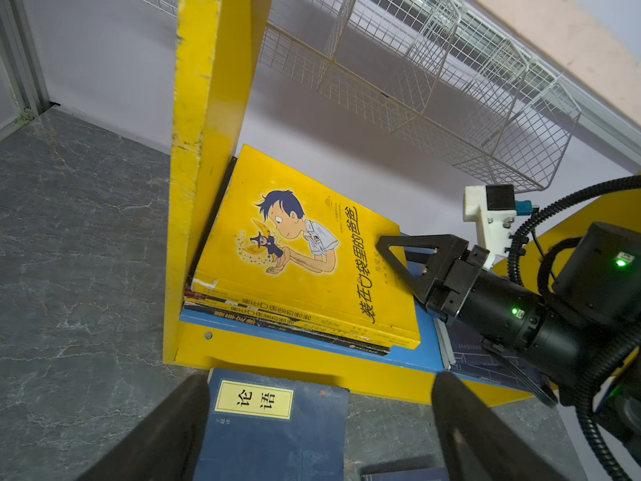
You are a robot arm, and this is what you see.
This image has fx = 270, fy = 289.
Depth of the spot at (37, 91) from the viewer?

Approx. 45.1 centimeters

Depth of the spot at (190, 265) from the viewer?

Approx. 20.3 centimeters

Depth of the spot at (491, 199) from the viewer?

Approx. 27.7 centimeters

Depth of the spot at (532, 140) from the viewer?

Approx. 47.7 centimeters

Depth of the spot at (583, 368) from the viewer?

Approx. 20.7 centimeters

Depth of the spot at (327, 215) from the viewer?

Approx. 28.9 centimeters

